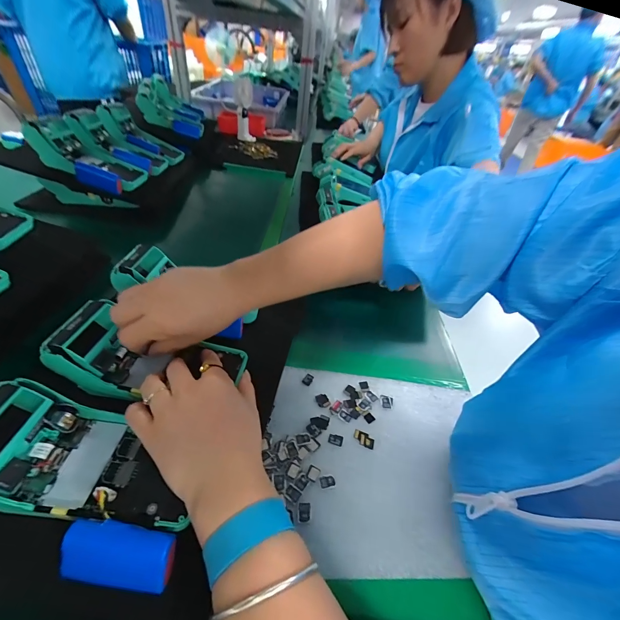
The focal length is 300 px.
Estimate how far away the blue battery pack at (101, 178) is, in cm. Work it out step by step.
Opposite edges: (74, 168), (122, 187)
Actual span ~ 8.8 cm
Apparent span = sqrt((122 - 74)**2 + (187 - 168)**2) = 52 px
Distance from the camera = focal length * actual span / apparent span = 300 * 8.8 / 52 = 50.8 cm
